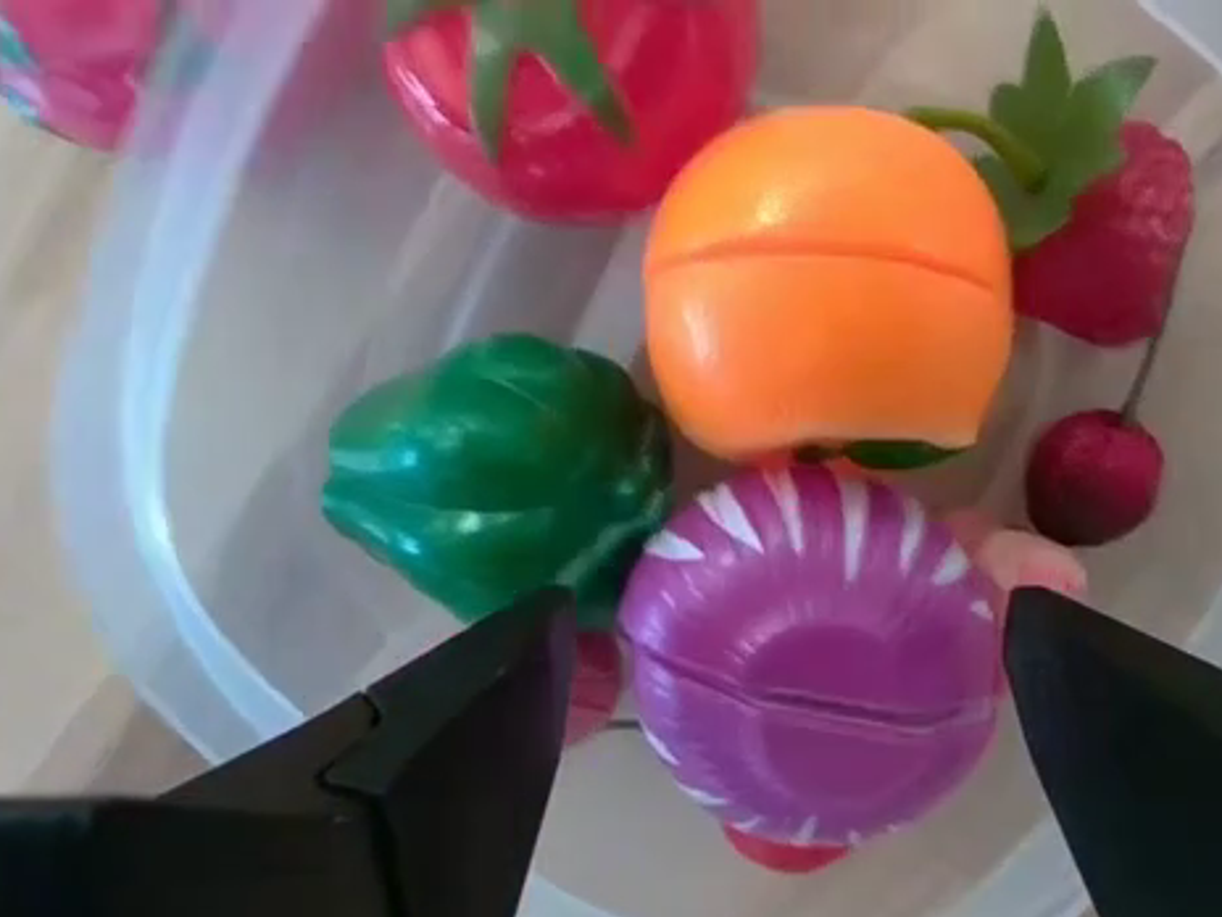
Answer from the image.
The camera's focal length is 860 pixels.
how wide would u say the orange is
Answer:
4.7 centimetres.
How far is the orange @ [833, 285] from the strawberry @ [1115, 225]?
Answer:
5.0 centimetres.
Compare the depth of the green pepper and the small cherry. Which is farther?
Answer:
The small cherry.
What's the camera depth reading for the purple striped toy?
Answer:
10.2 centimetres.
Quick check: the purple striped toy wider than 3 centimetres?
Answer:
Yes.
